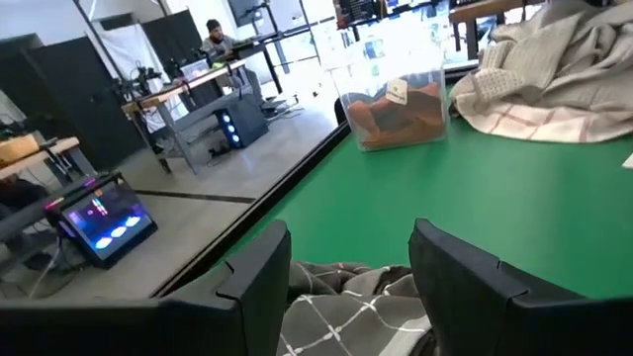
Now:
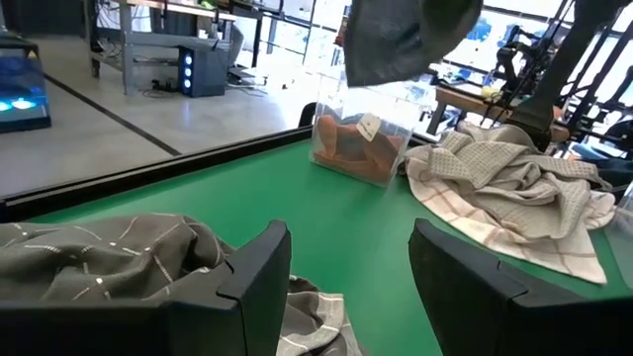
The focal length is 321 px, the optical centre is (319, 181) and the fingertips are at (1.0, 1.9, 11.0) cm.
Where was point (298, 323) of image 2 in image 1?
[408, 309]
